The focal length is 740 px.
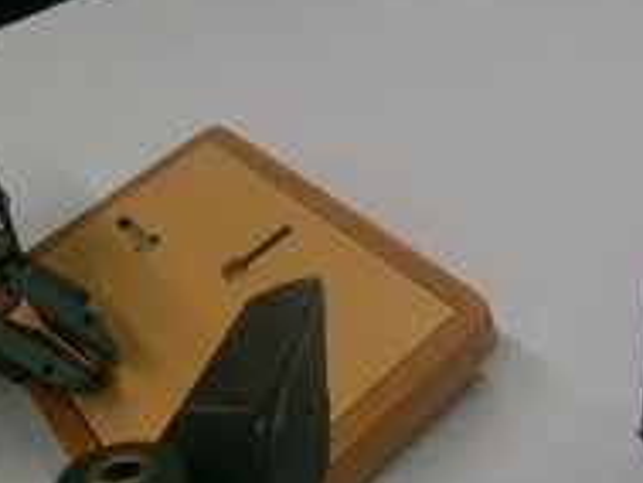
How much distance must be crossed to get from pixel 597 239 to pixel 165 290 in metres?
0.163

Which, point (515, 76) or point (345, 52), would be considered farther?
point (345, 52)

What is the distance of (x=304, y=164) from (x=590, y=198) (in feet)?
0.433

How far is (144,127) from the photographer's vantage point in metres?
0.407

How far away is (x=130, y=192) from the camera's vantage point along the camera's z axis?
1.073 feet

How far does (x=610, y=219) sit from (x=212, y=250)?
0.154 meters

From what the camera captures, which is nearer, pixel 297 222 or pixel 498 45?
pixel 297 222

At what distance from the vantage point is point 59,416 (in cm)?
25.1

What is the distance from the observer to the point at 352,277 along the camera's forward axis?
0.255m

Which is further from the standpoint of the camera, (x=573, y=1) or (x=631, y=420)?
(x=573, y=1)

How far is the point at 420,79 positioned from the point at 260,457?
0.339 meters

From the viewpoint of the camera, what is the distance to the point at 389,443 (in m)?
0.213

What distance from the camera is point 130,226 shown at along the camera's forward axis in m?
0.311

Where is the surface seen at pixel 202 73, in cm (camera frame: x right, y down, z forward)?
(-6.6, -9.5, 44.0)

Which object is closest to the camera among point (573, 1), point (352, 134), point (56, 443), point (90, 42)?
point (56, 443)

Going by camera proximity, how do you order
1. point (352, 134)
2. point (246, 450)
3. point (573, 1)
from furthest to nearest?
1. point (573, 1)
2. point (352, 134)
3. point (246, 450)

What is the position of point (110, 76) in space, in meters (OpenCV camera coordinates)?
(-0.121, -0.096, 0.459)

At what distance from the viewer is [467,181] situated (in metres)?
0.318

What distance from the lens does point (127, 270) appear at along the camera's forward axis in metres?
0.291

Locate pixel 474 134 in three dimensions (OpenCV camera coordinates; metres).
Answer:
(0.072, -0.050, 0.342)

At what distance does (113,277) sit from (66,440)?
68mm

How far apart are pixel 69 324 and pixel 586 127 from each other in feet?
0.758

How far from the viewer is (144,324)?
0.268 meters
